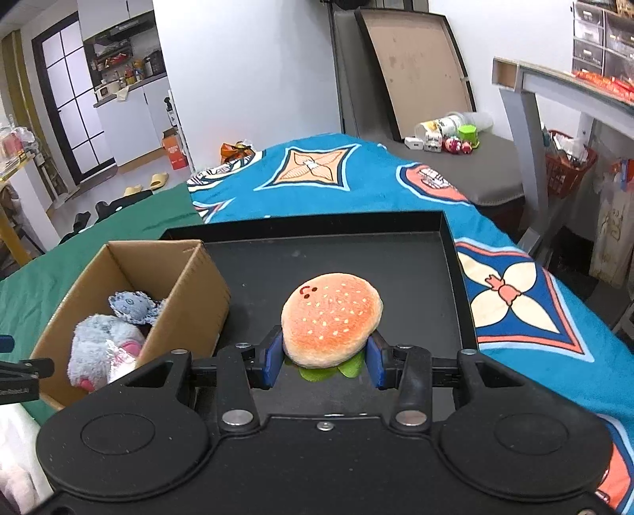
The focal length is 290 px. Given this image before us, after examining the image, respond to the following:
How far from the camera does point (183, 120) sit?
1339mm

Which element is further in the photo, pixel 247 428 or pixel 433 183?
pixel 433 183

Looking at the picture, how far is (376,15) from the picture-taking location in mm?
595

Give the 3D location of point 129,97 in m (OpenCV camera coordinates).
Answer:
(-1.673, -1.393, 1.826)

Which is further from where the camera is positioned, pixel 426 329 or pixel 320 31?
pixel 320 31

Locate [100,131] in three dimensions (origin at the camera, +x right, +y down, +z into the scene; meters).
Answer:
(-2.317, -1.326, 2.160)

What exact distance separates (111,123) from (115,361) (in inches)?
107.26

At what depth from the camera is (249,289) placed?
1.099ft

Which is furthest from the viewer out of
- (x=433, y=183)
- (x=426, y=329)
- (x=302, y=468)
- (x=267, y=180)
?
(x=267, y=180)

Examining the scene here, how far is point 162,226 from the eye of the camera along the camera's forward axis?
1.627 feet

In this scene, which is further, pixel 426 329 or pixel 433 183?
pixel 433 183

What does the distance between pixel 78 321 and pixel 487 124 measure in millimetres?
1028

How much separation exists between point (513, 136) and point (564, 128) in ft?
1.248

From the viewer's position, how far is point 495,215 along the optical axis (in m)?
0.468

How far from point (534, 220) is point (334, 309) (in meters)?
0.616

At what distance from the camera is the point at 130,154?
84.59 inches

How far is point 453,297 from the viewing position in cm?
28.5

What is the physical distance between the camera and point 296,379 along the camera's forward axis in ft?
0.814

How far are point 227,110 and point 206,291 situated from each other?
1451mm

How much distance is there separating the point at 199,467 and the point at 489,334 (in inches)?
11.07

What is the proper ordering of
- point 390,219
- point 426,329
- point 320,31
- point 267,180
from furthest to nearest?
1. point 320,31
2. point 267,180
3. point 390,219
4. point 426,329

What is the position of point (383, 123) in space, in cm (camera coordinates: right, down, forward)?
(15.6, -37.1, 72.7)

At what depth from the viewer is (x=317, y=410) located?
224 millimetres
